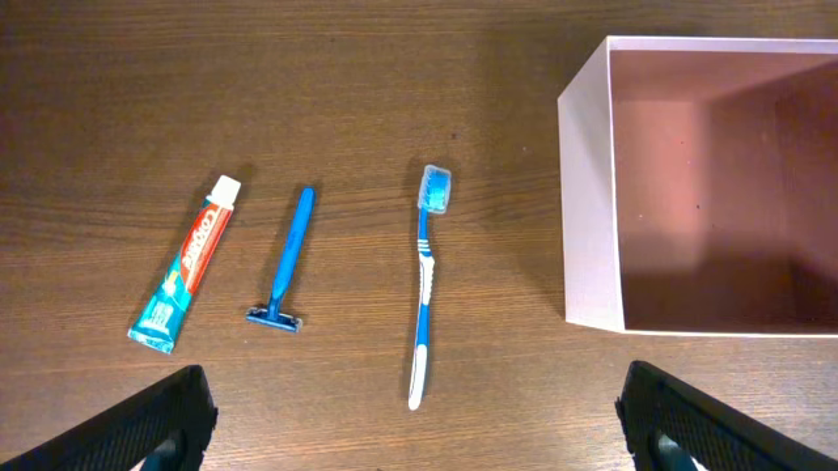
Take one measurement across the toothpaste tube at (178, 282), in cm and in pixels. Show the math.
Real size ≈ 14.2 cm
Opposite edges: (147, 346), (231, 178)
Size in pixels = √((231 - 147)² + (346 - 178)²) = 188 px
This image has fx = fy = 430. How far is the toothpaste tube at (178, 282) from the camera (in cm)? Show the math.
Distance from the camera = focal length × real size / size in pixels = 430 × 14.2 / 188 = 32.5 cm
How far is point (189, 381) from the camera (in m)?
0.087
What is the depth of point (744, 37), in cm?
37.7
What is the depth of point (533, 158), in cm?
35.8
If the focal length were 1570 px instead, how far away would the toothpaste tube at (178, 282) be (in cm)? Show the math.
Distance from the camera = focal length × real size / size in pixels = 1570 × 14.2 / 188 = 118.6 cm
